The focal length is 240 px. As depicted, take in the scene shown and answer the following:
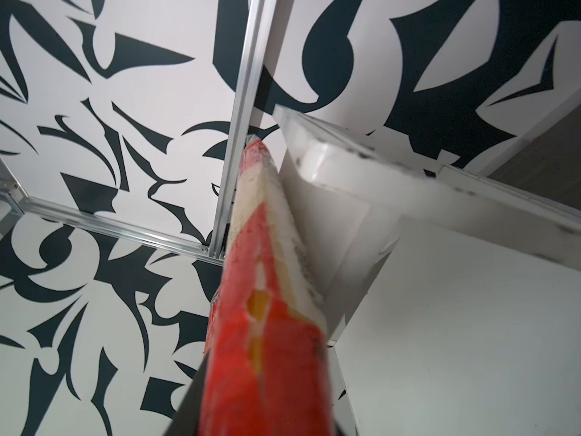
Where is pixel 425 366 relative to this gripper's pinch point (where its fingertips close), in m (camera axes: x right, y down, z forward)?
(0.139, 0.081, 0.157)

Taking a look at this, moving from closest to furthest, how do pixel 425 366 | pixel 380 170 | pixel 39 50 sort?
pixel 380 170, pixel 425 366, pixel 39 50

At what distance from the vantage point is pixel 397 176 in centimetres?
7.4

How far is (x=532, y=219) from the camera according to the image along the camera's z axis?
0.280 feet

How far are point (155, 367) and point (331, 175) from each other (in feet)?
2.10

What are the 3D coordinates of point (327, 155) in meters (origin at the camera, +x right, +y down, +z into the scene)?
(0.010, -0.016, 0.070)

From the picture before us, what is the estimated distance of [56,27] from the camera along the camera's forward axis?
1.018ft

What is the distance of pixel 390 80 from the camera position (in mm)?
375

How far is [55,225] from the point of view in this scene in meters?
0.59

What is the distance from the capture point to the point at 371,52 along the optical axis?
350mm

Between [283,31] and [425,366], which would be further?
[283,31]

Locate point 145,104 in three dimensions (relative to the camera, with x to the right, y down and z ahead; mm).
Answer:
(-252, -184, 394)

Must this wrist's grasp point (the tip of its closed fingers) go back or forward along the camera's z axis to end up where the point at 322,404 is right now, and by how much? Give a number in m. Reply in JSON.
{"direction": "back", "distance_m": 0.039}

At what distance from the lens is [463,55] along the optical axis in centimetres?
35.2

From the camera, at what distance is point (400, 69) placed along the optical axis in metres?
0.36

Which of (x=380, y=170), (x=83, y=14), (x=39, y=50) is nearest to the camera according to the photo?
(x=380, y=170)

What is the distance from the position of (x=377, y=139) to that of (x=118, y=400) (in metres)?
0.70

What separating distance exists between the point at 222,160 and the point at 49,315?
20.42 inches

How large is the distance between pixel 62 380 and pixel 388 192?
695mm

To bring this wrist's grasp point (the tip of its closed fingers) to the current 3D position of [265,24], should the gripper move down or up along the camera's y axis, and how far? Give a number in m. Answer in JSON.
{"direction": "up", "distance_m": 0.271}

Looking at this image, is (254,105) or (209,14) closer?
(209,14)

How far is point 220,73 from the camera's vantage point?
361 millimetres

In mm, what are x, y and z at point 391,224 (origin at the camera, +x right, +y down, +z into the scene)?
(32, 2, 85)

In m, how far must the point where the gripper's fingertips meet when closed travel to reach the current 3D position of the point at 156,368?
0.58

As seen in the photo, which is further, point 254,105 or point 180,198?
point 180,198

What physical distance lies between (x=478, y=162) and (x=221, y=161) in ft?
1.49

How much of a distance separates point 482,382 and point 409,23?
363mm
